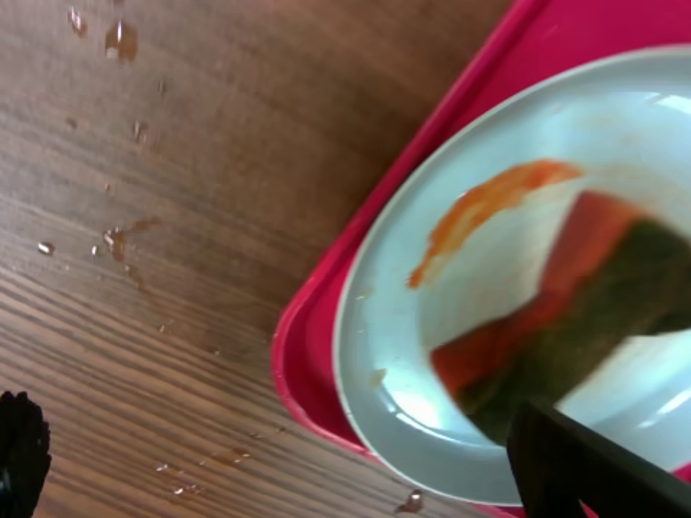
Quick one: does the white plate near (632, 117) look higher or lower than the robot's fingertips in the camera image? The white plate near (632, 117) is higher in the camera image.
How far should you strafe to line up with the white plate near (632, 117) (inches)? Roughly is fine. Roughly 5 in right.
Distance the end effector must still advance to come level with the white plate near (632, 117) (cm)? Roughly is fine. 9 cm in the pointing direction.
